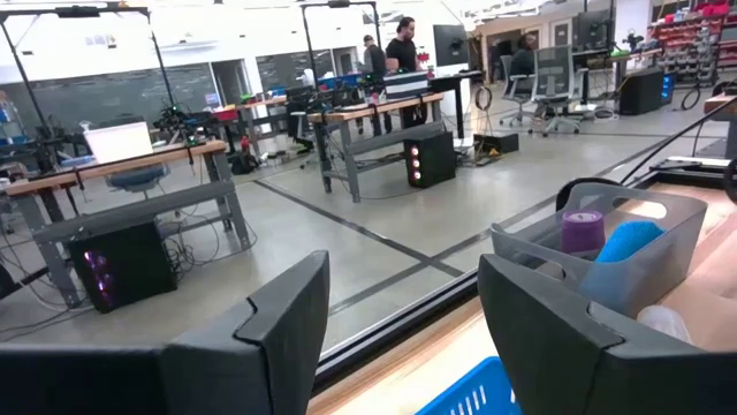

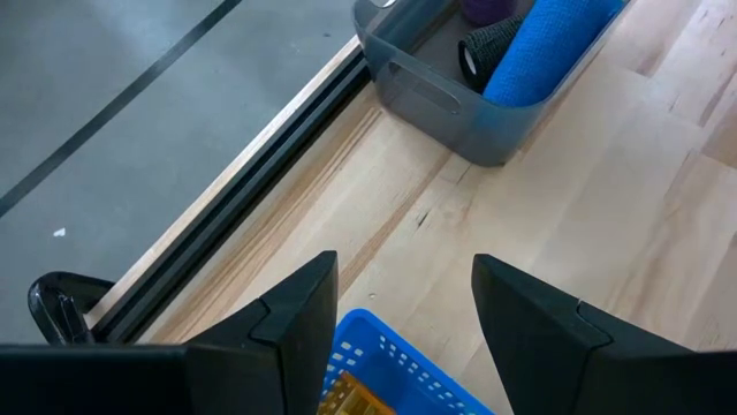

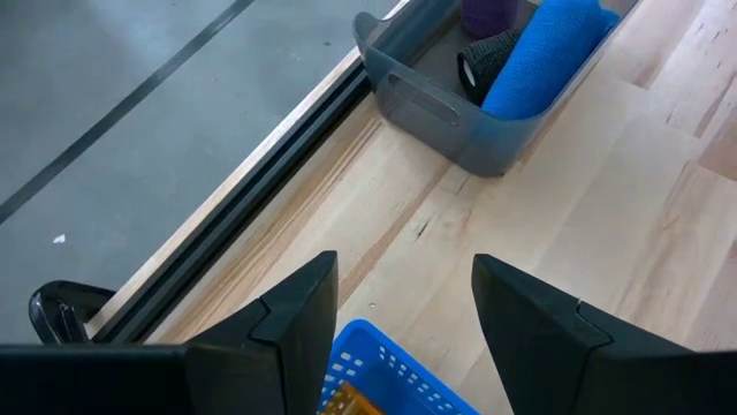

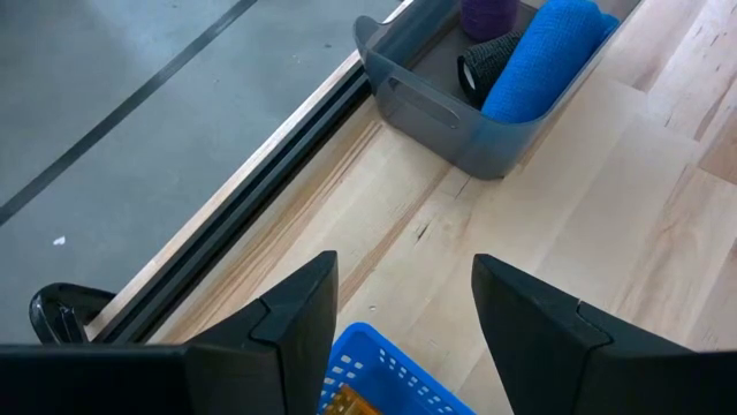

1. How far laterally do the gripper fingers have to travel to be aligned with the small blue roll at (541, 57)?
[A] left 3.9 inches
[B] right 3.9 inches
B
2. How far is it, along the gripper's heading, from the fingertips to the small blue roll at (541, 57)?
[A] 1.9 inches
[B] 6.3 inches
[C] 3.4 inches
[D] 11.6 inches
B
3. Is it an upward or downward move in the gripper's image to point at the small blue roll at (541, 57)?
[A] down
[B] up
B
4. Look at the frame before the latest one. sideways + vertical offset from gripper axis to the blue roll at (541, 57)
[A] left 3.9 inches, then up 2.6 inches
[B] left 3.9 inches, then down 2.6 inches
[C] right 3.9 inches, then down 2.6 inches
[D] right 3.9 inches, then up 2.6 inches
D
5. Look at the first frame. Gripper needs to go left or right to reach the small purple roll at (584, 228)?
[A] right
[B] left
A
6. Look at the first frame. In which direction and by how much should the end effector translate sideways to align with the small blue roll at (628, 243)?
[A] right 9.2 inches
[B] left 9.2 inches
A
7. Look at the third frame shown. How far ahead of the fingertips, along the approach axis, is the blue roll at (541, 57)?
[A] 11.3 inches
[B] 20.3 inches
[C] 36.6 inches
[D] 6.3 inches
D
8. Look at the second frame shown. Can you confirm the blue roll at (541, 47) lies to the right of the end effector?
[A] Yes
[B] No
A
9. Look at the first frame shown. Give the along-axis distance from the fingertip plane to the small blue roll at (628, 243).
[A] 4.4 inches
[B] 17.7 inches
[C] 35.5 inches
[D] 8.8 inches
D
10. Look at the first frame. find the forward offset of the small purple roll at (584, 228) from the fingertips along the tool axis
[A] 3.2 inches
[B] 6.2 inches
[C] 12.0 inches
C
